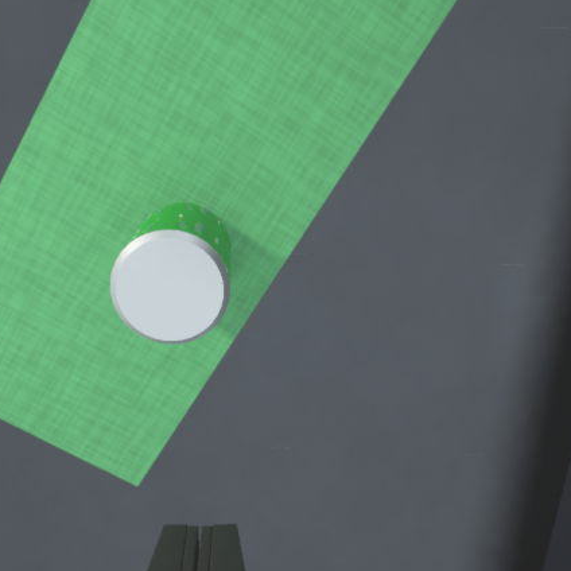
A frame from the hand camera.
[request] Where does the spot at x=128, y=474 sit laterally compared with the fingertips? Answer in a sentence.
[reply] The horizontal offset in the image from the tool tip to the spot at x=128, y=474 is 4 inches left.
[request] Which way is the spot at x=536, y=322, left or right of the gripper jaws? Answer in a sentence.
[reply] With the gripper as reference, the spot at x=536, y=322 sits to the right.
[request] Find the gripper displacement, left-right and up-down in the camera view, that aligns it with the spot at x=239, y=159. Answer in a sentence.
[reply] To line the gripper up with the spot at x=239, y=159, it should move 0 inches right and 2 inches up.
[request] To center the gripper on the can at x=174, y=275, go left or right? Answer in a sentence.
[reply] The lateral correction needed for the can at x=174, y=275 is to the left.
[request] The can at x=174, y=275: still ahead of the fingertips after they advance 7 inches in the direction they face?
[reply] yes
